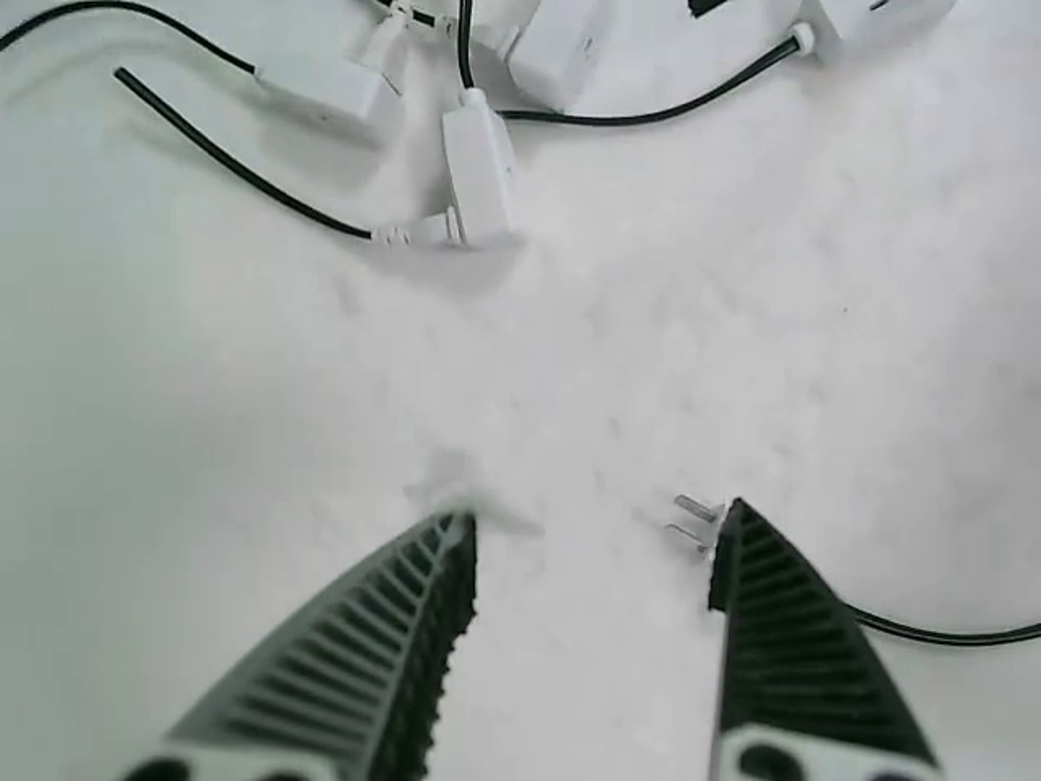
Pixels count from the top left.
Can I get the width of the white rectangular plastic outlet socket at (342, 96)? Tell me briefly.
Best guess: 2.5 cm.

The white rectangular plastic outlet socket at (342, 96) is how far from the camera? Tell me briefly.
About 25.0 cm.

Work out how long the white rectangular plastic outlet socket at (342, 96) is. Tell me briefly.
I'd guess 5.2 cm.

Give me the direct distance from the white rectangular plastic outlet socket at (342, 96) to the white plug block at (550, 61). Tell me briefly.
It comes to 7.1 cm.

